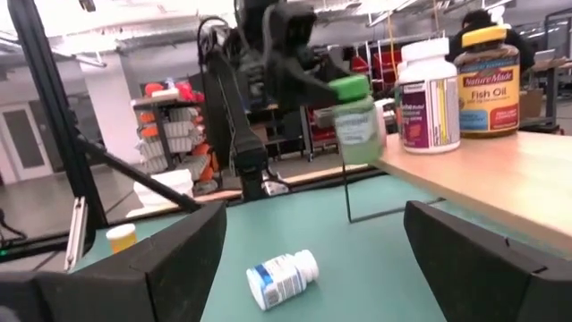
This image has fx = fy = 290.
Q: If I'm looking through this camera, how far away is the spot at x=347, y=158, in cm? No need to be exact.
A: 34 centimeters
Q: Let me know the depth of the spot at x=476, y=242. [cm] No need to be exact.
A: 7 centimeters
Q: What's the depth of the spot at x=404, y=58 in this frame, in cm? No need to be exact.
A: 36 centimeters
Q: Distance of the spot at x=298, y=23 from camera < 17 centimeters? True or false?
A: false
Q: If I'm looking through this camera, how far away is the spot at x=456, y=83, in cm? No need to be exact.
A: 33 centimeters
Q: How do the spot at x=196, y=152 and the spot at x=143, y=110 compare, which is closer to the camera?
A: the spot at x=143, y=110
